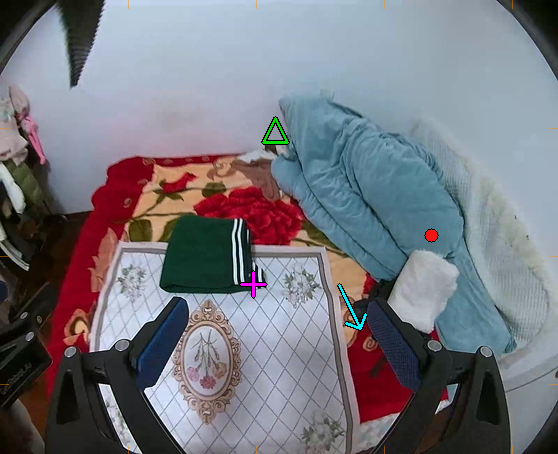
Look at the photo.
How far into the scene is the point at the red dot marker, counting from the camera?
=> 55.7 centimetres.
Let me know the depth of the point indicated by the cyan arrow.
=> 58.0 centimetres.
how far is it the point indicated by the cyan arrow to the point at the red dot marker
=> 36.7 centimetres.
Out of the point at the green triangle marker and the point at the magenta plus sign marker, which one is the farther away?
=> The point at the green triangle marker.
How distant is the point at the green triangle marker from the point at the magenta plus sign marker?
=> 80.9 centimetres.
